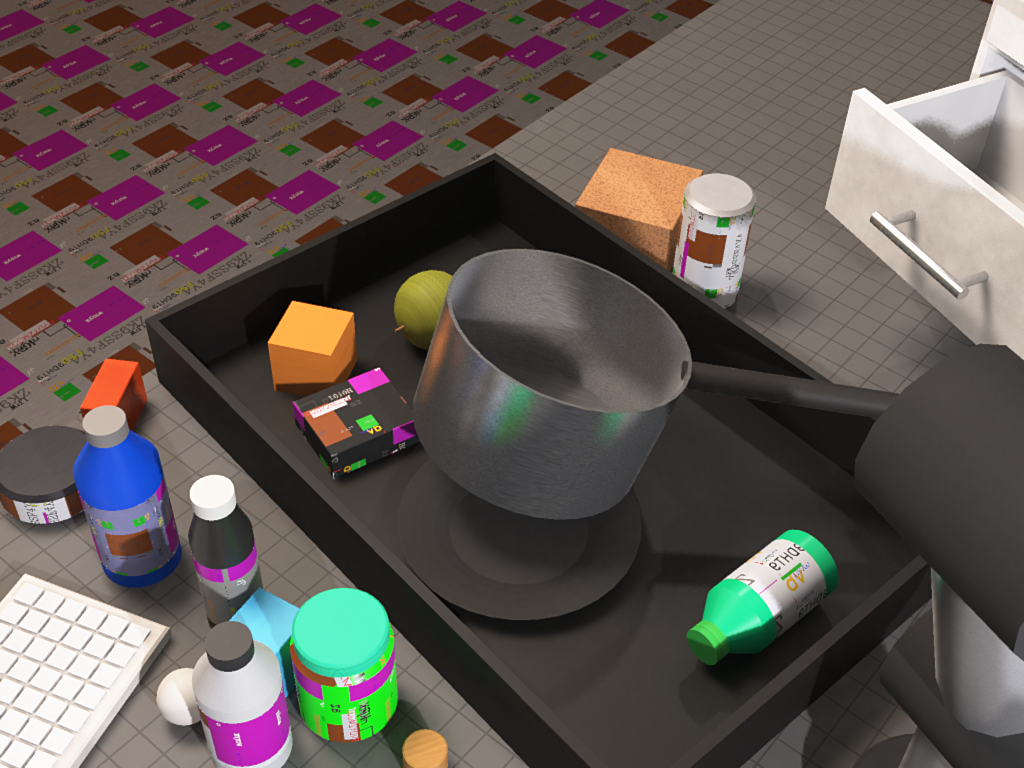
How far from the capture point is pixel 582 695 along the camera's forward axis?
3.115 feet

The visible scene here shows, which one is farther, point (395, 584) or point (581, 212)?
point (581, 212)

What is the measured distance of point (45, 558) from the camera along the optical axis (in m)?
1.03

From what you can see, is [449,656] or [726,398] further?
[726,398]

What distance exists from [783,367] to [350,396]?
1.225 ft

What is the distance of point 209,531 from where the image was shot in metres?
0.90

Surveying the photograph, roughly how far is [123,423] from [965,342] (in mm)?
780

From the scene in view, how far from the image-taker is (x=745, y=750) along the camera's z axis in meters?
0.90

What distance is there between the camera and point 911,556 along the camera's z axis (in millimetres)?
1049

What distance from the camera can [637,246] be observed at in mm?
1281

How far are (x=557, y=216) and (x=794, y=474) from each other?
0.35 metres

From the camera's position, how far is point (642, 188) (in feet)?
4.26

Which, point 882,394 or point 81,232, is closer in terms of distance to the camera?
point 882,394

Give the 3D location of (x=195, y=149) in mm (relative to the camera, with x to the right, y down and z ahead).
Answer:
(-604, -448, 2480)

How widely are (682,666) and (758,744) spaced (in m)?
0.08

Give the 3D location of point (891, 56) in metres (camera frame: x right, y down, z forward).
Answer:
(0.473, -0.408, 1.619)

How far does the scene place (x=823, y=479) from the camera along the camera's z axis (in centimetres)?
110.7
